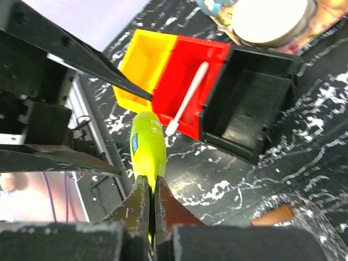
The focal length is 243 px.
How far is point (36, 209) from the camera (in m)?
0.768
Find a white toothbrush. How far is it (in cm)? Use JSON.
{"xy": [186, 99], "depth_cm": 50.5}
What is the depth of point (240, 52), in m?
0.423
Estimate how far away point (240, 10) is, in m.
0.433
